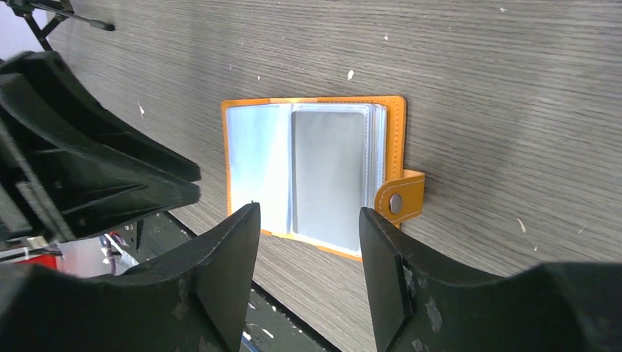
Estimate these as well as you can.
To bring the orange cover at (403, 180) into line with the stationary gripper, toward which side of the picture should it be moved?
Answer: left
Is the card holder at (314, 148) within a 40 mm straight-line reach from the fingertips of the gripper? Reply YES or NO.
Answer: NO
